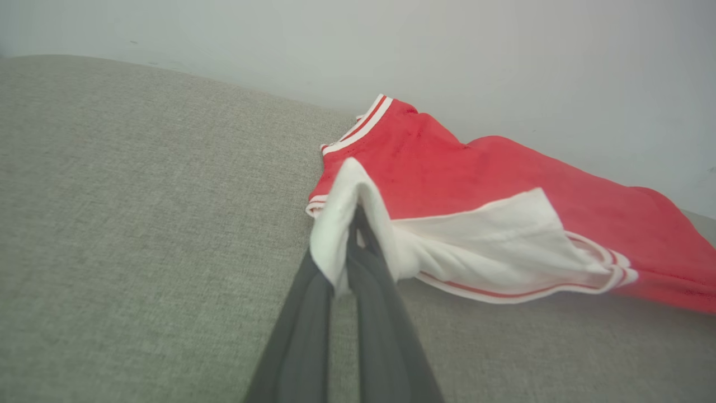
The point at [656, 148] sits 0.453m from the camera.
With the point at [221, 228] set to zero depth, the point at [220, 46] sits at 0.258m.
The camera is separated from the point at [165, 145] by 0.197m.
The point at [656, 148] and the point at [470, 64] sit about 0.378m from each other.
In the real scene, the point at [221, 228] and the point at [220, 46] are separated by 0.380m, point to point.
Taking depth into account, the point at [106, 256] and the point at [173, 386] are 0.075m apart.
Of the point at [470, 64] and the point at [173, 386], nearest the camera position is the point at [173, 386].
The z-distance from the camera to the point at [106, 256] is 0.135m.
